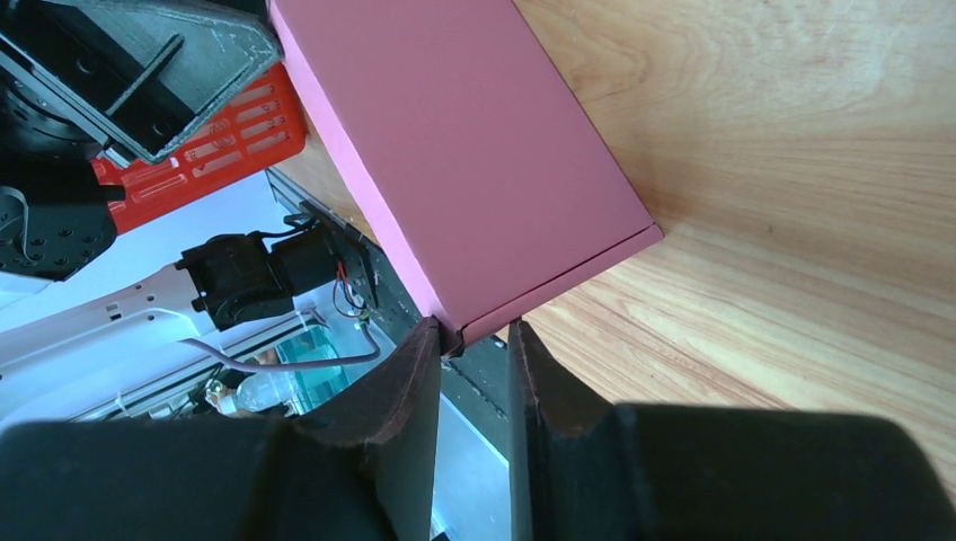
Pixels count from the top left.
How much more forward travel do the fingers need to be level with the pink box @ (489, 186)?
1.2 inches along the approach axis.
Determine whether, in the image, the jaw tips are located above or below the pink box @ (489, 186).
In the image, the jaw tips are below the pink box @ (489, 186).
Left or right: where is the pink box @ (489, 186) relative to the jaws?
My answer: right.
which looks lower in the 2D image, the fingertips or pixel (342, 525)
Pixel (342, 525) is lower in the 2D image.
